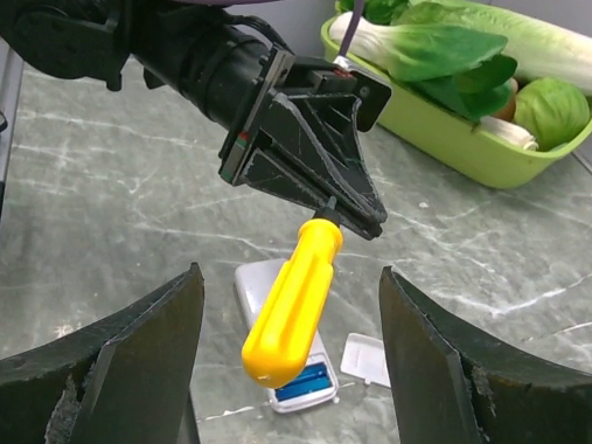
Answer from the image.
From the lens, the white cover plate at (366, 358) is about 385mm away.
Of the yellow-handled screwdriver at (292, 317) and the spot at (419, 105), the camera is closer to the yellow-handled screwdriver at (292, 317).
Looking through the camera, the blue battery at (306, 388) is about 350mm away.
The distance from the camera to the spot at (383, 67) is 551mm.
The segment joining the yellow-handled screwdriver at (292, 317) and the white cover plate at (366, 358) has a length of 266mm.
Between the blue battery at (306, 388) and the spot at (40, 383), the distance is 308mm.
